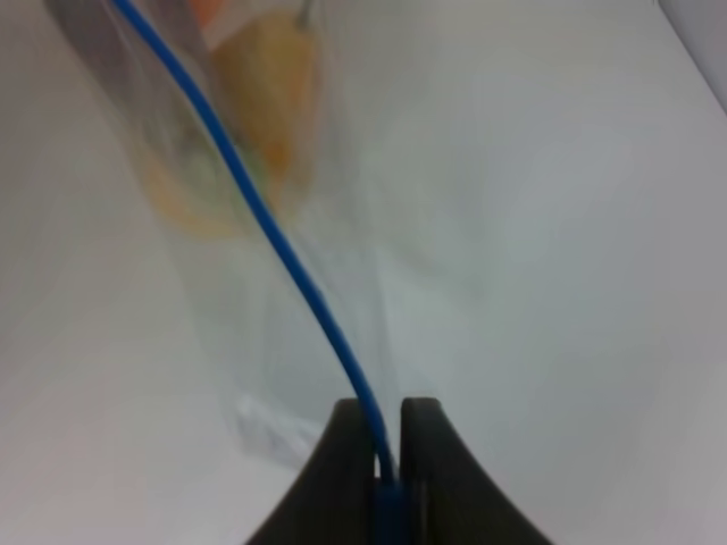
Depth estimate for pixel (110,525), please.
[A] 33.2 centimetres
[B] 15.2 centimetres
A
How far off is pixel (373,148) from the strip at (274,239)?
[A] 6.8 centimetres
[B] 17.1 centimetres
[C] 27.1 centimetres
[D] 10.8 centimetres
A
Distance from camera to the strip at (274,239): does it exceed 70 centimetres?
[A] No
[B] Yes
A
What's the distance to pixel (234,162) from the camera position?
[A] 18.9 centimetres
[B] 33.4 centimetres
B
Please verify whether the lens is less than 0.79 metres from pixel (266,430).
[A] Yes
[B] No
A
